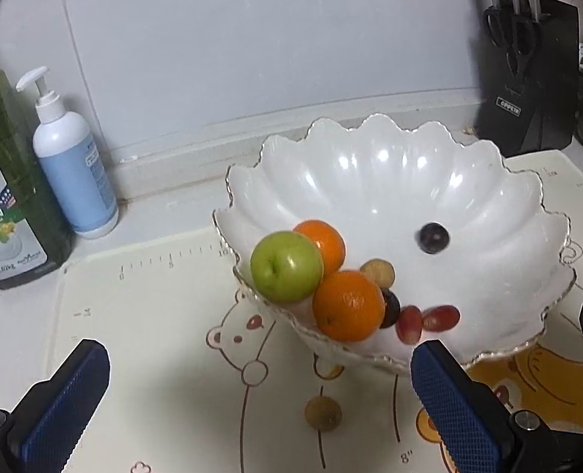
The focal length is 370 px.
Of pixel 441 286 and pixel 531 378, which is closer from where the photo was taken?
pixel 531 378

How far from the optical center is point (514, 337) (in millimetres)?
188

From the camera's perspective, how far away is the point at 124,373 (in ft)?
0.788

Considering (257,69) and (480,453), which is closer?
(480,453)

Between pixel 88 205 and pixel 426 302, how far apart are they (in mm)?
323

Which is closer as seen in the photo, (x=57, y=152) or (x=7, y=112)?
(x=7, y=112)

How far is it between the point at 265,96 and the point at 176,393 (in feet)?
1.056

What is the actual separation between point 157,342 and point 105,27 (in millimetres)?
300

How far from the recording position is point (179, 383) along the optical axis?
0.773 ft

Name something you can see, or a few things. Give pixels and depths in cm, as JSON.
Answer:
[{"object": "small brown fruit", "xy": [322, 411], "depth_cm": 20.1}, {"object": "mat", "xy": [175, 430], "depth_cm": 21.0}]

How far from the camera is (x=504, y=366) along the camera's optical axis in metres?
0.231

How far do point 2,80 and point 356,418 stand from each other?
1.274 ft

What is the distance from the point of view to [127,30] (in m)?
0.297

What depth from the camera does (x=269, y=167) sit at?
336mm

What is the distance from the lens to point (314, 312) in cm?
22.8

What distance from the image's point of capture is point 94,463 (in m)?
0.186

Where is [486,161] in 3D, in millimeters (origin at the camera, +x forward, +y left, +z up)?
(328, -196, 74)

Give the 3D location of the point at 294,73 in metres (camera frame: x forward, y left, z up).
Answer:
(0.392, -0.006, 0.185)
